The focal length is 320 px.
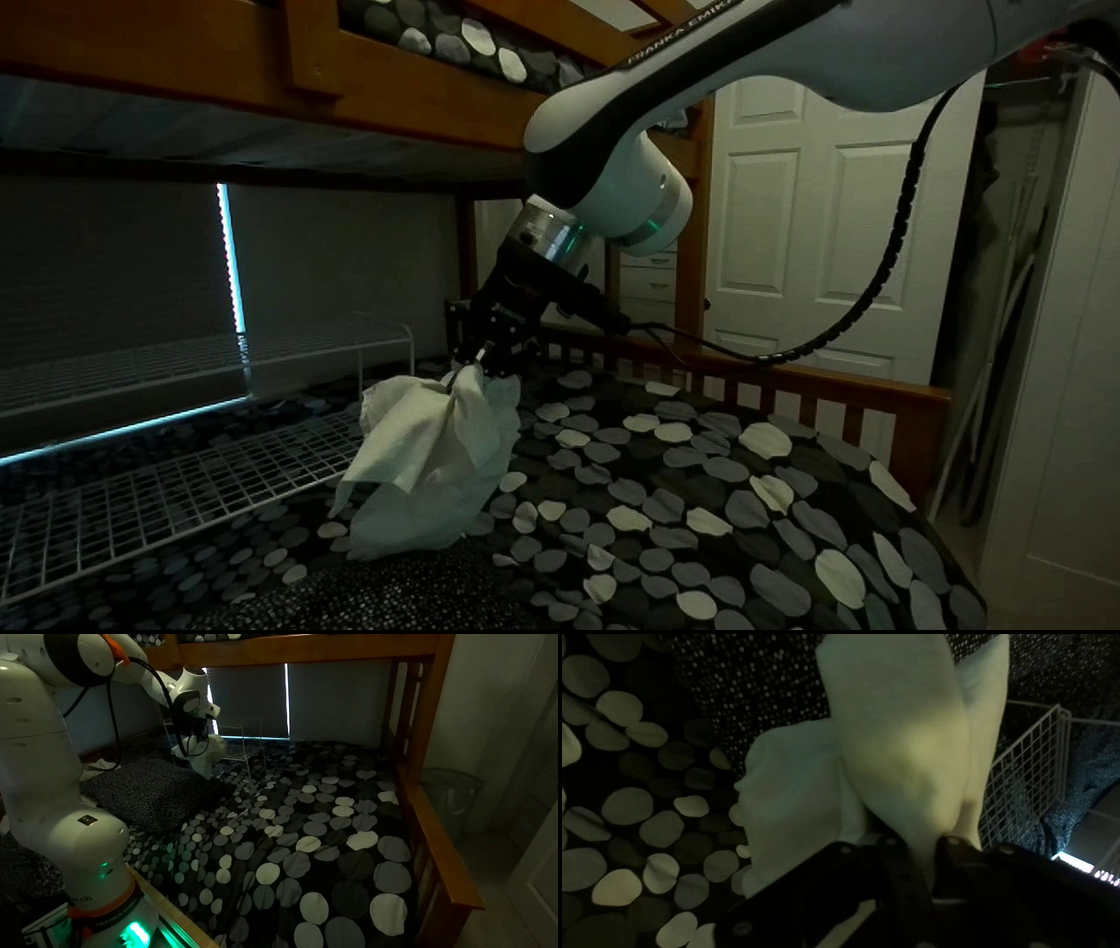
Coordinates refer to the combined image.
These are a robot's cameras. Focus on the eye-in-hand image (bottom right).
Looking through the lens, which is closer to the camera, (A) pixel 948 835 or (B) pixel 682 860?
(A) pixel 948 835

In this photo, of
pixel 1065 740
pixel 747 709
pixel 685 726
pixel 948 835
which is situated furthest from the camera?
pixel 1065 740

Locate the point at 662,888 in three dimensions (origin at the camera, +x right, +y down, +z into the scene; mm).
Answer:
(-253, 134, 446)

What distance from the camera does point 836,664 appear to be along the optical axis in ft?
0.426

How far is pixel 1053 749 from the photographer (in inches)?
24.70

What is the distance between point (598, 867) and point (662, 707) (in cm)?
21.2

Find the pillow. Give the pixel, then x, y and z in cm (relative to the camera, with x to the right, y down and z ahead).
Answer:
(758, 681), at (-8.1, -10.5, 30.5)

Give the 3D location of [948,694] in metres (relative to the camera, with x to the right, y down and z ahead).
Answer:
(0.044, -0.040, 0.132)

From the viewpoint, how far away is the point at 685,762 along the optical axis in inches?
15.79

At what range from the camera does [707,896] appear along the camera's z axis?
0.493 m

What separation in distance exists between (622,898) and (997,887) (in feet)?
1.573

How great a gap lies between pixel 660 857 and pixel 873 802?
39.9 cm

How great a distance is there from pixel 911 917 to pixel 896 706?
8.4 centimetres

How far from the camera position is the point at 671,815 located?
16.56 inches

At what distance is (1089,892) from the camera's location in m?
0.096

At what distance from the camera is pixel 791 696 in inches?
12.48

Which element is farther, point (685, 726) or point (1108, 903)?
point (685, 726)

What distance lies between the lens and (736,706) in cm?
32.0
